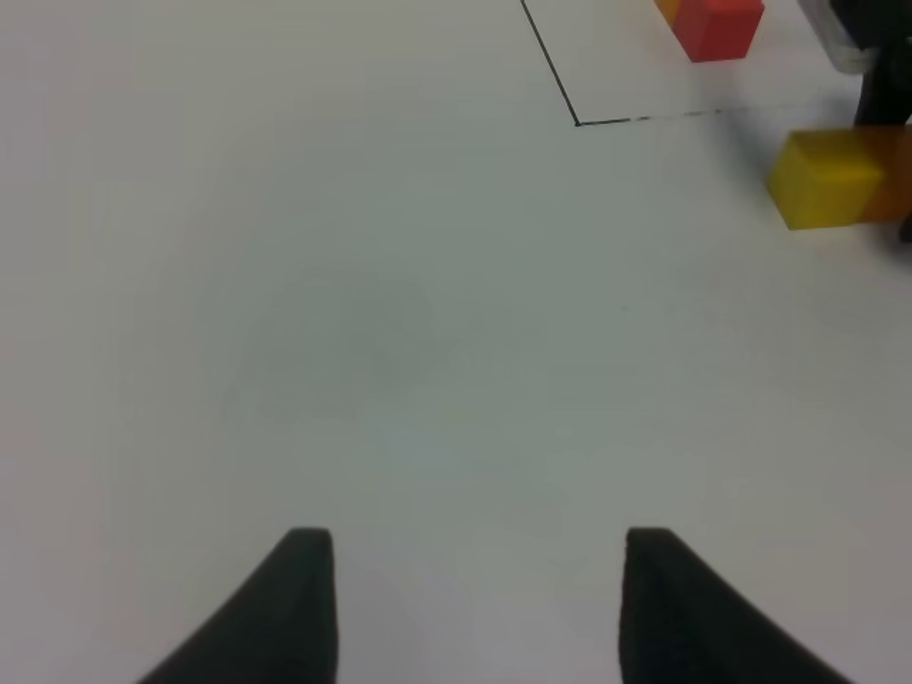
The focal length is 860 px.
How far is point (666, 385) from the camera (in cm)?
42.0
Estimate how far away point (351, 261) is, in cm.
45.5
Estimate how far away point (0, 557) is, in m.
0.341
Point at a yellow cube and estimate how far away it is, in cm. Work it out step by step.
Pixel: (828, 174)
Edge pixels: (826, 132), (829, 226)
Size in the image = √((829 - 826)² + (226 - 132)²) = 94 px
Actual size ≈ 5.2 cm
Depth = focal length · actual size / size in the image = 860 · 5.2 / 94 = 47.6 cm
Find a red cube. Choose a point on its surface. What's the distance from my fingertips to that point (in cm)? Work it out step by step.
Where the fingertips would meet: pixel (487, 558), depth ≈ 12.4 cm
Red cube: pixel (714, 29), depth ≈ 57.8 cm
Ahead = object depth - fingertip depth = 57.8 - 12.4 = 45.4 cm
Right of the fingertips ≈ 16.3 cm
Down from the fingertips ≈ -24.1 cm
Total distance = √(ahead² + right² + down²) = √(45.4² + 16.3² + (-24.1)²) = 53.9 cm
